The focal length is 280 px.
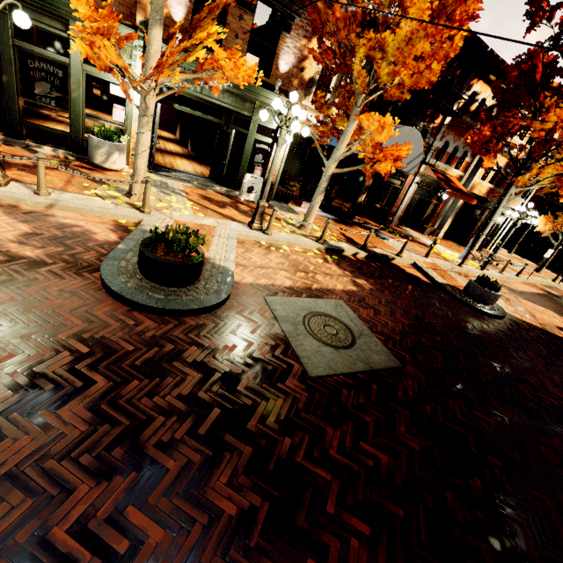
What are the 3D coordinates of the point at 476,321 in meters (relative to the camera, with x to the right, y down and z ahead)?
(5.78, 1.19, 8.35)

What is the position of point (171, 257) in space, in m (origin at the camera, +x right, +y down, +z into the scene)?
(-1.79, -0.39, 4.57)

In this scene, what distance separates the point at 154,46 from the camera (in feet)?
19.4

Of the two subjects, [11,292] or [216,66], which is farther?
[216,66]

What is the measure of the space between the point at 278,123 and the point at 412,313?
602 cm

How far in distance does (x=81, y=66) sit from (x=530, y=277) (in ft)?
79.6

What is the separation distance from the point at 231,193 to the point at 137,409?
32.4 feet

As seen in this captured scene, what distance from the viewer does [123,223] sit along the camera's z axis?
6441 millimetres

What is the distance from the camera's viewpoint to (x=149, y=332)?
388 cm

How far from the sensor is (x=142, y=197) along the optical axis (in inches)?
296

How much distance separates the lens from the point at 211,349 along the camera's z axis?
13.1 feet

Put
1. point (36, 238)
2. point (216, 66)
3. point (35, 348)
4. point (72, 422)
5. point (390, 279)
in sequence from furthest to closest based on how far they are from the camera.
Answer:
point (390, 279) > point (216, 66) > point (36, 238) > point (35, 348) > point (72, 422)

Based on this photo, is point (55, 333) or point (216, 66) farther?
point (216, 66)

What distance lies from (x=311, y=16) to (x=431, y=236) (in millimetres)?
14900

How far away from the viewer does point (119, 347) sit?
351 cm

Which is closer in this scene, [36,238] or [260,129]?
[36,238]

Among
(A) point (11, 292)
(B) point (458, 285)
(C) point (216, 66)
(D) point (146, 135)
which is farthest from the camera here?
(B) point (458, 285)

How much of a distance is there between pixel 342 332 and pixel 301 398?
6.66 ft

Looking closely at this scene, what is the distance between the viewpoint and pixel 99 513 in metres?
2.15

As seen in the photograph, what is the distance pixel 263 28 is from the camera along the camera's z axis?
1455 centimetres

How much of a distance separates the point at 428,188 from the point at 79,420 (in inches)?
799

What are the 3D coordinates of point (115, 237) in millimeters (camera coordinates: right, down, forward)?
(-3419, -916, 5805)

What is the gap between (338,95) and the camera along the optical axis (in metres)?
8.20
